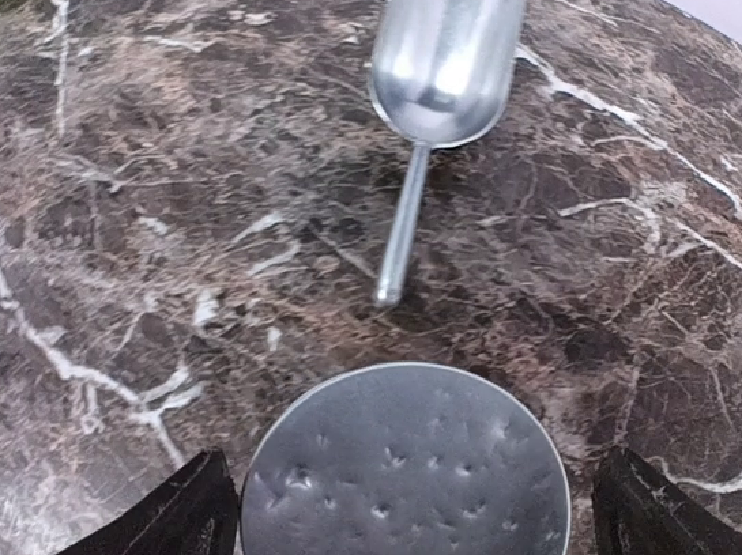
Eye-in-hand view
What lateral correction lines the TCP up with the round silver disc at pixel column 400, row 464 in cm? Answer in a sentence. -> The lateral move that lines the hand up with the round silver disc at pixel column 400, row 464 is 0.3 cm left.
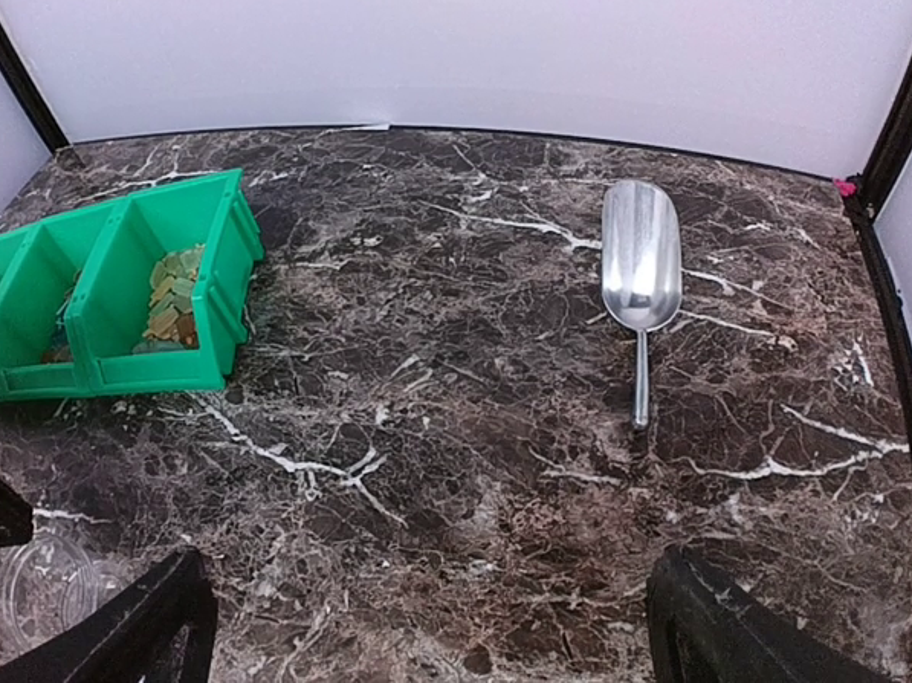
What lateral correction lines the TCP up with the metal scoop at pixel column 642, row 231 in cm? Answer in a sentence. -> The lateral move that lines the hand up with the metal scoop at pixel column 642, row 231 is 14.5 cm right.
